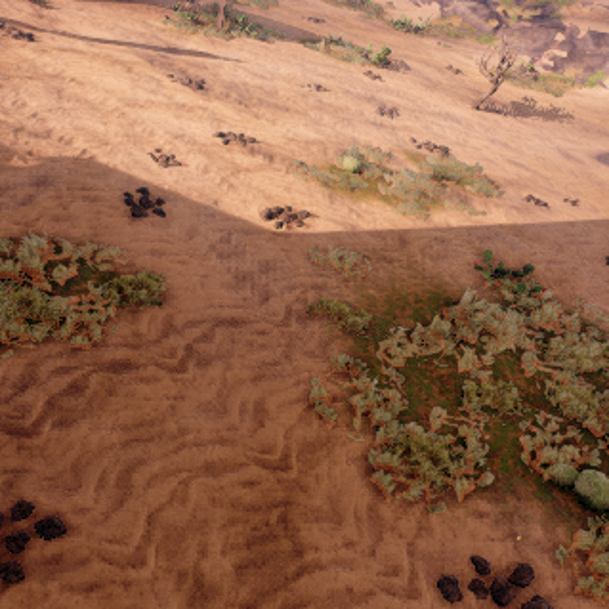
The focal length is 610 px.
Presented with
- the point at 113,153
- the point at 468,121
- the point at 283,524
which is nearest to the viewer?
the point at 283,524

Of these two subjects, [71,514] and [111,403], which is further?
[111,403]

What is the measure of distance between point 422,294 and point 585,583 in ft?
13.1

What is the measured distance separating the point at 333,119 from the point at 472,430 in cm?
894

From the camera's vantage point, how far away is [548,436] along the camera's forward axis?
6040 millimetres

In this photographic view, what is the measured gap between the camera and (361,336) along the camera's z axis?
682 centimetres

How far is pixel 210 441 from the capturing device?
516 centimetres

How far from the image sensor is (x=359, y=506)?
4.95 meters

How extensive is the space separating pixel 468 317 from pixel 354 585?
3922 mm

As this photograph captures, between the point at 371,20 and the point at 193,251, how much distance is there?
2093 cm

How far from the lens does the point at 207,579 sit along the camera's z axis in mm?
4140

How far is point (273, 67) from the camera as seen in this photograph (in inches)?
600

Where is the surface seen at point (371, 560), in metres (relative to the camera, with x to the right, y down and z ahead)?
(0.51, 1.92, 4.58)

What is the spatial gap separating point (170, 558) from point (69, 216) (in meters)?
4.68

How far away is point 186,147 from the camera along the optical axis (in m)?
9.92

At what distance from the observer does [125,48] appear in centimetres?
1357

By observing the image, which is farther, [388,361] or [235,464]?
[388,361]

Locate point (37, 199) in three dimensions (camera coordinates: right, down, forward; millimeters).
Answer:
(-3236, -1281, 7589)

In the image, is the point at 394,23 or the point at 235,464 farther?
the point at 394,23

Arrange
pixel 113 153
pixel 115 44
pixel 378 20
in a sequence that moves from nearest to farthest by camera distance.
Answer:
pixel 113 153
pixel 115 44
pixel 378 20

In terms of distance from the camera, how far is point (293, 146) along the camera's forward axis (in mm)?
11163

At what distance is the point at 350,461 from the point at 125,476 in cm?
187

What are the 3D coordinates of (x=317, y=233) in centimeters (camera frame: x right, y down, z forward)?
(21, -100, 865)
